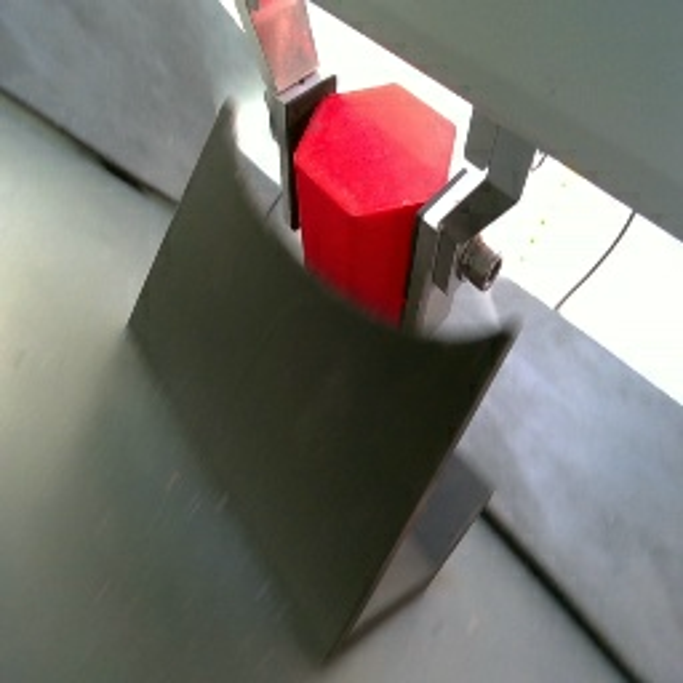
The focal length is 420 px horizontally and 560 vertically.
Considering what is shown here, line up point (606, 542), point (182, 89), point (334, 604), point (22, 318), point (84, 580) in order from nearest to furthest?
point (84, 580)
point (334, 604)
point (22, 318)
point (606, 542)
point (182, 89)

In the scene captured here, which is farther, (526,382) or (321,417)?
(526,382)

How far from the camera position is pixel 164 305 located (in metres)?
0.15

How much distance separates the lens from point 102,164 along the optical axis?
1.075 feet

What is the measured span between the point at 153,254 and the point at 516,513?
0.27 meters

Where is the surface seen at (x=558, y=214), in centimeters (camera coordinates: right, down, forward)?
(26.6, -11.5, 48.9)

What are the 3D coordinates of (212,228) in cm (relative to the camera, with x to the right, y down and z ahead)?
(-4.2, -3.0, 14.4)

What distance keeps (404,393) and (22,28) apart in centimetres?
33.8

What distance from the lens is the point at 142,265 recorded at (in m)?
0.22

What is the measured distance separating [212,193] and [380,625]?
0.12 metres

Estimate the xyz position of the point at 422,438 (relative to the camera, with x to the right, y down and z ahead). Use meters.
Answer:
(0.020, 0.016, 0.095)

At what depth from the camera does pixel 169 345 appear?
0.482 ft

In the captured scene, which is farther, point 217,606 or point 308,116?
point 308,116

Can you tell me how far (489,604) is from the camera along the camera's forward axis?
0.634ft

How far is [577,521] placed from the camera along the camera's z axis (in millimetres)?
289

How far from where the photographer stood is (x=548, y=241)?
0.49 meters

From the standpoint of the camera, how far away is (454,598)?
173mm

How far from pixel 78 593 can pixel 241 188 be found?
98 mm

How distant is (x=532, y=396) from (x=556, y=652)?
175 millimetres

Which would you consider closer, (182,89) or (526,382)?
(526,382)

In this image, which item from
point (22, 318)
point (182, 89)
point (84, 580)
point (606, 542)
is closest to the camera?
point (84, 580)

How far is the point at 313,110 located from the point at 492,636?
166mm

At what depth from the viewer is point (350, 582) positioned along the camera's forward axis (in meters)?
0.10
